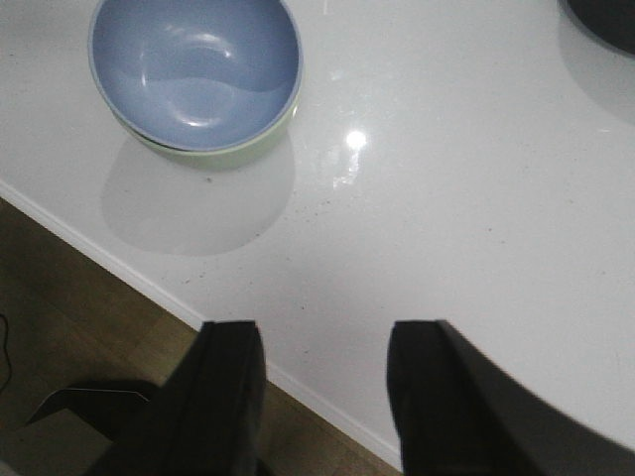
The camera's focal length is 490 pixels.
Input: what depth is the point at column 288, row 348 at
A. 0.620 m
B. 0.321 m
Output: B.
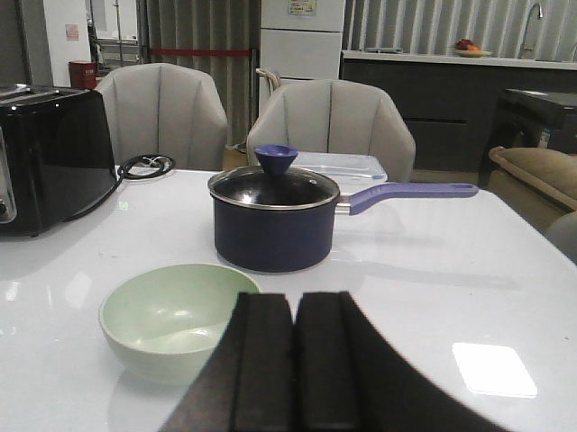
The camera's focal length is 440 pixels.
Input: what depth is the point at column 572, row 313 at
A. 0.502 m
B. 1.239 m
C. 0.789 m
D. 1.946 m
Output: A.
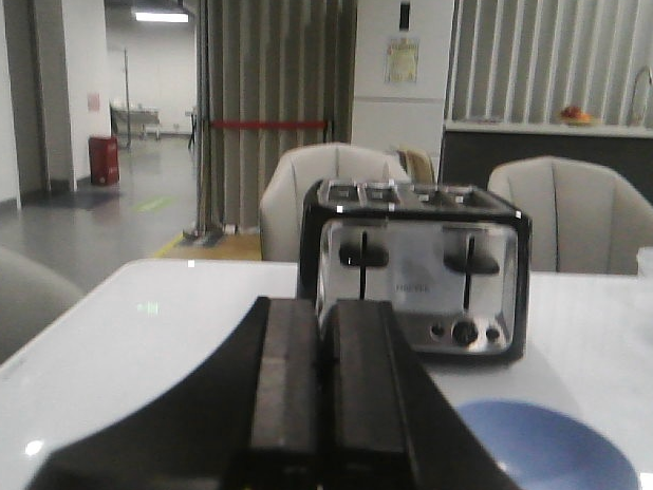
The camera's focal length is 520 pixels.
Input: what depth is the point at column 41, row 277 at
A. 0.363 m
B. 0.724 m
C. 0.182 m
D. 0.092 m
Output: B.
